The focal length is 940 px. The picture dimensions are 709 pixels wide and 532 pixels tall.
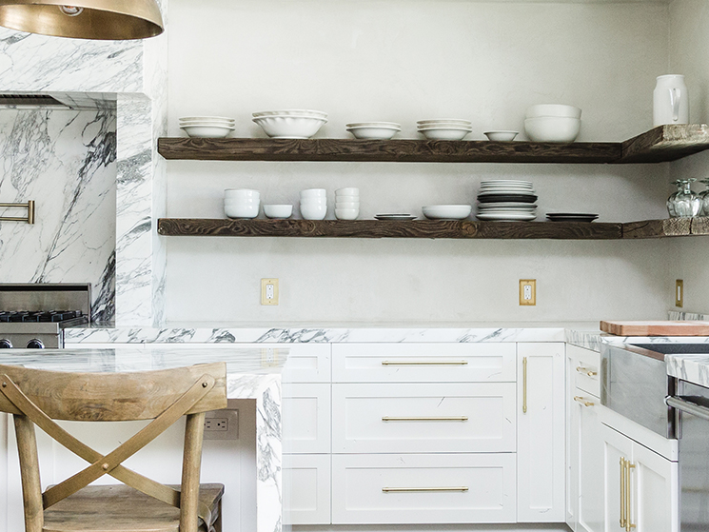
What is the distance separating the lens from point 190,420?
1.80 metres

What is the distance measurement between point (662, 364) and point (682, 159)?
75.3 inches

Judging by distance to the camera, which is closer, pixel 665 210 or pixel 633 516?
pixel 633 516

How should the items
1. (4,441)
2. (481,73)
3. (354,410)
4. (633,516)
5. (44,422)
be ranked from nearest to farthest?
(44,422) → (4,441) → (633,516) → (354,410) → (481,73)

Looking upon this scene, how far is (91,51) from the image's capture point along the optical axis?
3.54m

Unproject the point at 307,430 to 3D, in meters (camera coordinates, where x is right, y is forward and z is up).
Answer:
(-0.19, 3.64, -0.64)

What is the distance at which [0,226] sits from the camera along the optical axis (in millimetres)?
4065

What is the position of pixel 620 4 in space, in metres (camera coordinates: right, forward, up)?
(1.17, 4.41, 1.17)

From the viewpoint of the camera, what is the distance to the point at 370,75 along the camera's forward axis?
4.31 meters

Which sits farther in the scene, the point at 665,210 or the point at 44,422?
the point at 665,210

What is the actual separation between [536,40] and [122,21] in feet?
8.43

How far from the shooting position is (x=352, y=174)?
4288 mm

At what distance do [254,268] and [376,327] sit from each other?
30.7 inches

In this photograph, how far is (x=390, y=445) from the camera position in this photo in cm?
369

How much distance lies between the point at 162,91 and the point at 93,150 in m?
0.42

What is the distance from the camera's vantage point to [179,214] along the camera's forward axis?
421cm

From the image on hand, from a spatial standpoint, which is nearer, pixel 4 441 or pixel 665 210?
pixel 4 441

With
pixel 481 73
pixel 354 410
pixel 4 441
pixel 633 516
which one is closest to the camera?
pixel 4 441

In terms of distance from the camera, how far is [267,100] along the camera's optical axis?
167 inches

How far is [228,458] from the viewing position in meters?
2.23

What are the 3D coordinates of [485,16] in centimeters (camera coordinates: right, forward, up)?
(58, 436, 112)

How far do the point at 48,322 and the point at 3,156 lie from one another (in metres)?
0.92

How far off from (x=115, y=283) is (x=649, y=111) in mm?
2514
